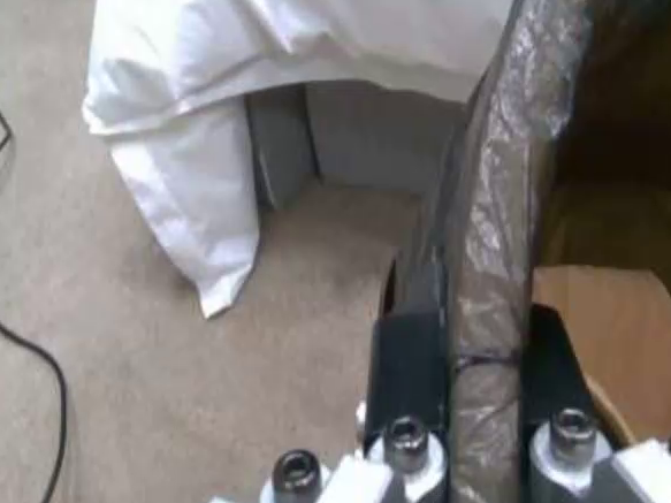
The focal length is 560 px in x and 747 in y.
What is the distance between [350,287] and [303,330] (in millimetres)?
82

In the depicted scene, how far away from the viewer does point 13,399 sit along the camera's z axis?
738 millimetres

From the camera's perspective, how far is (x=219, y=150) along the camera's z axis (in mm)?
736

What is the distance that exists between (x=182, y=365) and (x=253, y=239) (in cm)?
16.0

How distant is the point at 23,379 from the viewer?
75.5 cm

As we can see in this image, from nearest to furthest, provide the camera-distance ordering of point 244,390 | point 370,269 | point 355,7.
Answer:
point 355,7, point 244,390, point 370,269

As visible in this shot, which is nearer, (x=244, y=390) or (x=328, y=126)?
(x=244, y=390)

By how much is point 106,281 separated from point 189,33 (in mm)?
338

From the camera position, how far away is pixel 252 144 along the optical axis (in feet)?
2.621

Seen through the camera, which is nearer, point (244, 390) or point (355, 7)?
point (355, 7)

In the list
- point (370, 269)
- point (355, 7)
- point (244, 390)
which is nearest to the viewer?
point (355, 7)

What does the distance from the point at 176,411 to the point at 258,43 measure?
341 mm

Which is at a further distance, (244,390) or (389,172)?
(389,172)

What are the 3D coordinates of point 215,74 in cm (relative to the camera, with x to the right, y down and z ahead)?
(-13.4, -15.1, 66.7)

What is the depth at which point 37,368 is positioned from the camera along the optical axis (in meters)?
0.763

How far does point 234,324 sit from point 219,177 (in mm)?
145

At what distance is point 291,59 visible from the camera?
0.683m

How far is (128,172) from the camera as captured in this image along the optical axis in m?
0.714

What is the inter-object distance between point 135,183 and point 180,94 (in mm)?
115

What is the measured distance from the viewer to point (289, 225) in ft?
2.828

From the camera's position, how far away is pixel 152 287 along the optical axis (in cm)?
82.4

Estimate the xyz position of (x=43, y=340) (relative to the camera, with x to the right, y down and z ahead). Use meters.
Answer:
(-0.383, 0.089, 0.788)

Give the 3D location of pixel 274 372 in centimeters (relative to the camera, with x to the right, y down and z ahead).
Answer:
(-7.4, 11.3, 71.3)
